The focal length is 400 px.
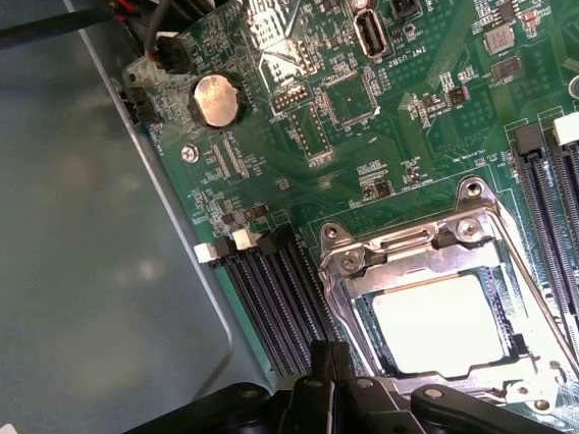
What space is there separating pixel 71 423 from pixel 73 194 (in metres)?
0.075

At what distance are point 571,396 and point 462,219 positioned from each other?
87 millimetres

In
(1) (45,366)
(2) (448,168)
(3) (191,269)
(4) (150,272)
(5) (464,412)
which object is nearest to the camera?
(5) (464,412)

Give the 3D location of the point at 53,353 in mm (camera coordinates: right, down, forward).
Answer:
(-71, 41, 121)

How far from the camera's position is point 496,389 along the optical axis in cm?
15.6

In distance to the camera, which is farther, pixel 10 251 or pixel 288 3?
pixel 288 3

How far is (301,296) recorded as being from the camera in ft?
0.587

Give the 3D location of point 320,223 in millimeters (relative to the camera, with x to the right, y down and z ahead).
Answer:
(13, 3, 167)

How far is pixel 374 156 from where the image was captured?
151 mm

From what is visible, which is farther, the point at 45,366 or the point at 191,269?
the point at 191,269

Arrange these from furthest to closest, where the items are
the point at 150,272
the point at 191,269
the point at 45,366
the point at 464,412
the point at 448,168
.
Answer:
the point at 191,269 → the point at 150,272 → the point at 448,168 → the point at 45,366 → the point at 464,412

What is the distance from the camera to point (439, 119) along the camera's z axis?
0.457 feet

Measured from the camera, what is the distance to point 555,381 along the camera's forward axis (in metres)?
0.151

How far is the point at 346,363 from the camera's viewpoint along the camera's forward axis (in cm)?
12.4

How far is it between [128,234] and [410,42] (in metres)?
0.126

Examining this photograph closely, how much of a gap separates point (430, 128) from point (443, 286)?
0.059m

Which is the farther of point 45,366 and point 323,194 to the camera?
point 323,194

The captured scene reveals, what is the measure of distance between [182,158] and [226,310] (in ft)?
0.243

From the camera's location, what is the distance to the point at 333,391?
104 mm

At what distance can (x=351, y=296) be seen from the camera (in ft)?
0.540

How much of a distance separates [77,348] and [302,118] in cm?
11.2

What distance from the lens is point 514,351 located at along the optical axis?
0.149 metres

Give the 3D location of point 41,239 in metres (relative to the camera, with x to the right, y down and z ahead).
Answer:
(-0.079, 0.007, 0.128)
